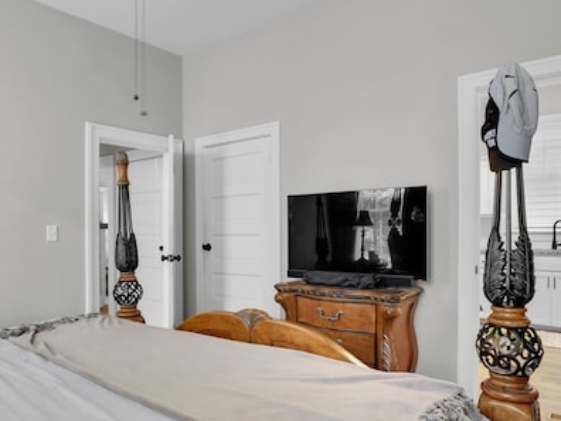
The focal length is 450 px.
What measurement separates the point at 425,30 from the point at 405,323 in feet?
6.31

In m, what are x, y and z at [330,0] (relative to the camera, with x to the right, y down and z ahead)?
(0.36, -1.58, 3.56)

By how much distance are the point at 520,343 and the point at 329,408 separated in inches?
21.3

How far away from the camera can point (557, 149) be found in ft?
19.4

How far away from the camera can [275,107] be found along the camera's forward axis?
3827 mm

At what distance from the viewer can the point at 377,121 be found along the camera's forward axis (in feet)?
10.9

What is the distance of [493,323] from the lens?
127 centimetres

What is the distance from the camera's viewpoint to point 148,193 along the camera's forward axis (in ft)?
14.5

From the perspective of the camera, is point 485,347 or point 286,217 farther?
point 286,217

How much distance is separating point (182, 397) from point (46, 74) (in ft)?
9.85

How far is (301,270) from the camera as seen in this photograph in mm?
3457

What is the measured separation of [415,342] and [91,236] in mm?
2516

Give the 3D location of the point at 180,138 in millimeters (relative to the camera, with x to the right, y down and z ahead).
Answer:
(-984, -700, 4373)

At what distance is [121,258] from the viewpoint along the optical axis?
2.44 m

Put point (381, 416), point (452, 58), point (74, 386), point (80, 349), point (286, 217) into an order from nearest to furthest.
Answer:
point (381, 416), point (74, 386), point (80, 349), point (452, 58), point (286, 217)

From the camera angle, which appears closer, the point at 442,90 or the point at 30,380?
the point at 30,380

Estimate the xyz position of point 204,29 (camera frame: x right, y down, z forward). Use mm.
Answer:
(-659, -1538, 3890)

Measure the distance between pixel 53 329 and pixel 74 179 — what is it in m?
1.85

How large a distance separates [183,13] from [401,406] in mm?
3390

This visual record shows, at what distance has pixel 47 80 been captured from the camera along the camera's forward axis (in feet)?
10.7

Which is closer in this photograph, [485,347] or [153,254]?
[485,347]

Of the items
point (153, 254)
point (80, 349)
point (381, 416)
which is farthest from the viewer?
point (153, 254)

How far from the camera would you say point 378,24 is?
3351 mm
